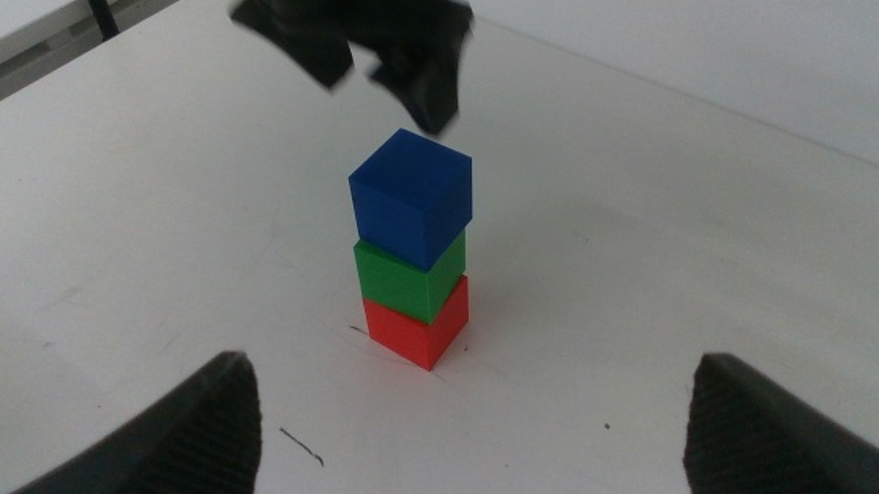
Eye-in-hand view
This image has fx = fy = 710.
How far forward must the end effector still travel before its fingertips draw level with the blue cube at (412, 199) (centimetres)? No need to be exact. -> 25 centimetres
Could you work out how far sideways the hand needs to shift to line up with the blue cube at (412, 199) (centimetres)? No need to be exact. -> 2 centimetres left
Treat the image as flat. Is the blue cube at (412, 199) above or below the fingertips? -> above
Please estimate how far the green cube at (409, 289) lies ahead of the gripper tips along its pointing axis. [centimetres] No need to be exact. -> 28 centimetres
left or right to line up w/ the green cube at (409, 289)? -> left
